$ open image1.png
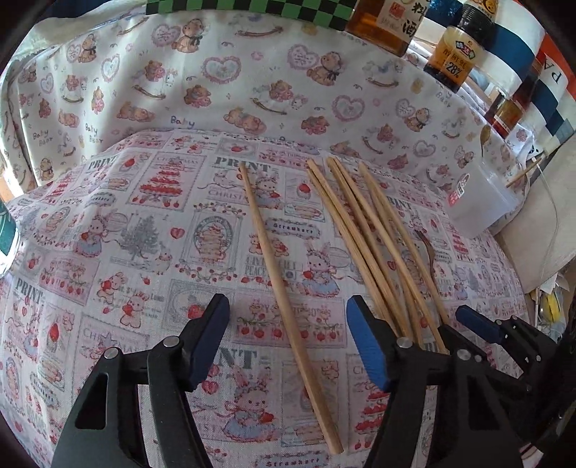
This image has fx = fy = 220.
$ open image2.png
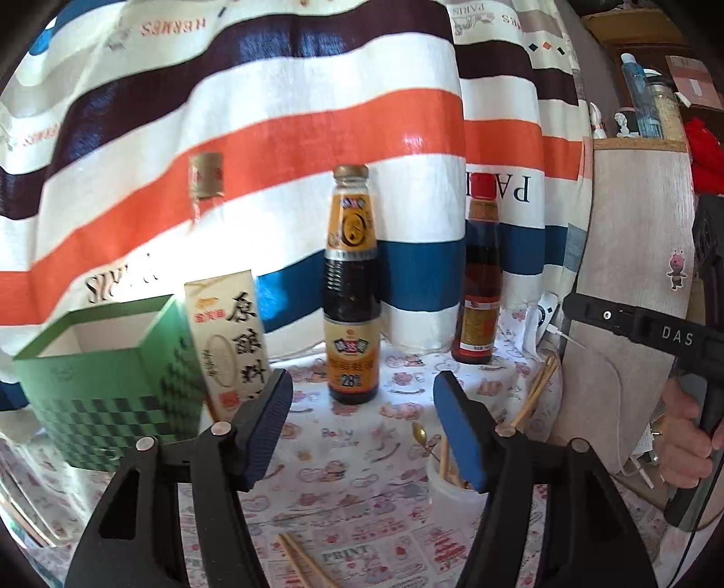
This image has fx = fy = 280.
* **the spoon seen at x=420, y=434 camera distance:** 259 mm
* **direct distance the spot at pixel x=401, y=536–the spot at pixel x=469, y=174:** 464 mm
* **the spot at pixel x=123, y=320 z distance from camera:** 231 mm
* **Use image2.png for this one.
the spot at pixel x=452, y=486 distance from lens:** 219 mm
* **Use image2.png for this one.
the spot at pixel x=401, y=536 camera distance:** 244 mm
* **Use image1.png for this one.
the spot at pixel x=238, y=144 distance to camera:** 219 mm
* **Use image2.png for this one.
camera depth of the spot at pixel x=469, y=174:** 316 mm
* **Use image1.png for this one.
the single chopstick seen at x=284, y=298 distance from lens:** 136 mm
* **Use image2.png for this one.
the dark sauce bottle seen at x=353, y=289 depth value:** 258 mm
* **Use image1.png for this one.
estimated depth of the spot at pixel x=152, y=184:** 162 mm
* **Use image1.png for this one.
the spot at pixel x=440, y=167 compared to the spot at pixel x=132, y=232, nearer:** The spot at pixel x=132, y=232
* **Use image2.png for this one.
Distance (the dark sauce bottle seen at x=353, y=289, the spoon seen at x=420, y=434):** 163 mm
